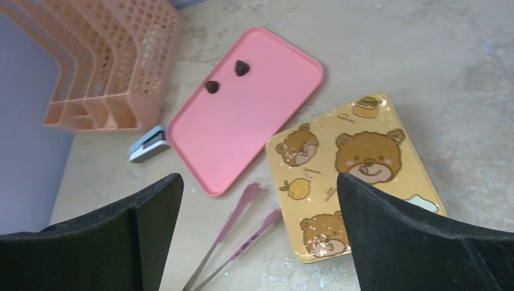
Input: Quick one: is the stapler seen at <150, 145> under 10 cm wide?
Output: yes
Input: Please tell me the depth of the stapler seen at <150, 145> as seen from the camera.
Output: roughly 56 cm
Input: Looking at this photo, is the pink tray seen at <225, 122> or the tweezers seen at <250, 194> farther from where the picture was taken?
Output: the pink tray
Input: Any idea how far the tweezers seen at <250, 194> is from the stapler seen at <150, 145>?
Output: roughly 27 cm
